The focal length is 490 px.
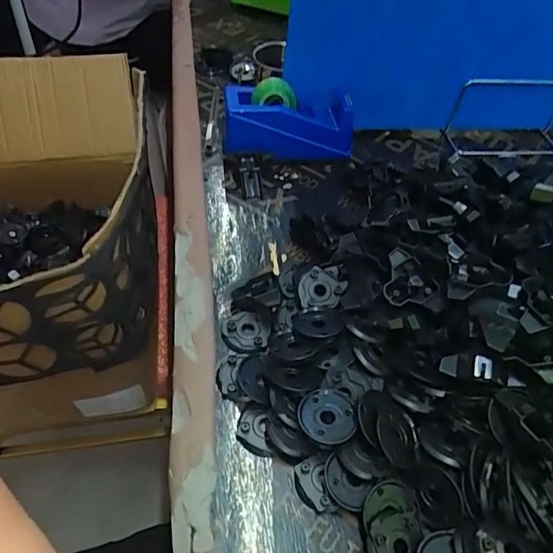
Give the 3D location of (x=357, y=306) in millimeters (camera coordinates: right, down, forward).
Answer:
(67, 25, 409)

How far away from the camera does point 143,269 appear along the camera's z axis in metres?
0.556

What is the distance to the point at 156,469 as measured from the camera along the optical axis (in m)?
0.946

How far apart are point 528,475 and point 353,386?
0.126 metres

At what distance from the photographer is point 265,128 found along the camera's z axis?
537 mm

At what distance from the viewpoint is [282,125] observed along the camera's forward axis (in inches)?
21.19

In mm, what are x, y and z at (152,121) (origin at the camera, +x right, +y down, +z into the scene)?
(-270, -339, 1078)

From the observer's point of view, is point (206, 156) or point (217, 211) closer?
point (217, 211)

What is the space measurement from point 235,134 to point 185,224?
121 mm

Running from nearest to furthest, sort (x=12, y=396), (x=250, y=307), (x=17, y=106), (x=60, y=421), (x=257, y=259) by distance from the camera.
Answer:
(x=250, y=307) < (x=257, y=259) < (x=12, y=396) < (x=60, y=421) < (x=17, y=106)

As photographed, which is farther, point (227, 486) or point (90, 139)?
point (90, 139)

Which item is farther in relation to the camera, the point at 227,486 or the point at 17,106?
the point at 17,106

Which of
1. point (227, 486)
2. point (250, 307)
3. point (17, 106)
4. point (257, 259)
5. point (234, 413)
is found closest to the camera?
point (227, 486)

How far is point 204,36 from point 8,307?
1.741 feet

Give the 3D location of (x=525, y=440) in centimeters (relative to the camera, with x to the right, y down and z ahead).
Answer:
(16.9, 11.2, 33.7)

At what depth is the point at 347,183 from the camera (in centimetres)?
55.3

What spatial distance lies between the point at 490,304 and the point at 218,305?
22.5 cm

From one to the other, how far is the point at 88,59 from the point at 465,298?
633 millimetres

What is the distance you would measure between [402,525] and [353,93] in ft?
1.456

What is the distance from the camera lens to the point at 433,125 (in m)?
0.623

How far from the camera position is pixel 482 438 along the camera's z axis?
1.082ft

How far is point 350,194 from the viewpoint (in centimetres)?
54.4

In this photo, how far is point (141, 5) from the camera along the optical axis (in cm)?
94.8
